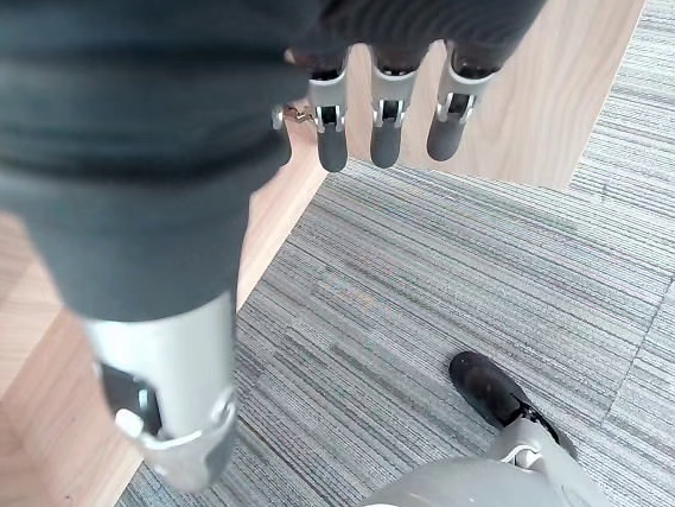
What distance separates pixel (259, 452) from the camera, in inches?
Depth: 23.3 in.
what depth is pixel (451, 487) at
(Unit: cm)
The depth is 17.2 cm.
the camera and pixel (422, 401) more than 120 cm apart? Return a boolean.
False
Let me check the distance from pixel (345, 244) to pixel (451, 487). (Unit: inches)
Just about 21.3 in.
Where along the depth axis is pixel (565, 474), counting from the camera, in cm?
Around 31.1 cm.
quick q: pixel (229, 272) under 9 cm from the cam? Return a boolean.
True
